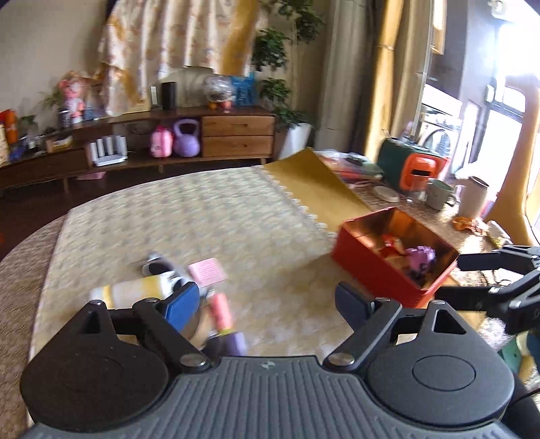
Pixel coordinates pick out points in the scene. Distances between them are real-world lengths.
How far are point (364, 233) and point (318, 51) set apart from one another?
1.768 m

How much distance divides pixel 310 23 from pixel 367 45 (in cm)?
44.6

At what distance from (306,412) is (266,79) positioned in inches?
80.40

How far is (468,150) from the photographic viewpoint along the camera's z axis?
2114 mm

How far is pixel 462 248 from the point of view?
0.488m

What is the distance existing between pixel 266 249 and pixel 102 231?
325 millimetres

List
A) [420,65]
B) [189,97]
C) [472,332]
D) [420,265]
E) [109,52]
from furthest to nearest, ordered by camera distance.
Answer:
1. [189,97]
2. [420,65]
3. [109,52]
4. [420,265]
5. [472,332]

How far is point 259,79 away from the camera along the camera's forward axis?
175.0cm

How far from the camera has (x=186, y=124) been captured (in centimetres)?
159.0

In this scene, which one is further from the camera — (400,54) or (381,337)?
(400,54)

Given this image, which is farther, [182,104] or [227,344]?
[182,104]

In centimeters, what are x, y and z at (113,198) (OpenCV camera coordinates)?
(-36.7, -6.4, 52.2)

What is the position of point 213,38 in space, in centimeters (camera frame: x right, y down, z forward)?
(-37.7, -129.8, 138.4)

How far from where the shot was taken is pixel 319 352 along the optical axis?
27.4cm

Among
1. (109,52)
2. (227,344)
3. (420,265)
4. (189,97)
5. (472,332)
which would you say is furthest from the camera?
(189,97)

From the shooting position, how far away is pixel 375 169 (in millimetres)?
726

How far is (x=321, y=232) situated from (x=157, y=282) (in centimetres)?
32.2

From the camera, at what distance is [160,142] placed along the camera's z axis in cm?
153.8

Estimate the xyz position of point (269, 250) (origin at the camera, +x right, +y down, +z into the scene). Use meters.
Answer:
(0.003, 0.043, 0.431)

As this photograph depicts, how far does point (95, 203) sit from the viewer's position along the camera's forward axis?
0.500m

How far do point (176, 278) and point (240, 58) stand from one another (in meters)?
1.732

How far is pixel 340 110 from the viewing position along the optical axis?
1.702 meters

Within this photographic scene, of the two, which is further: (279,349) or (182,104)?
(182,104)
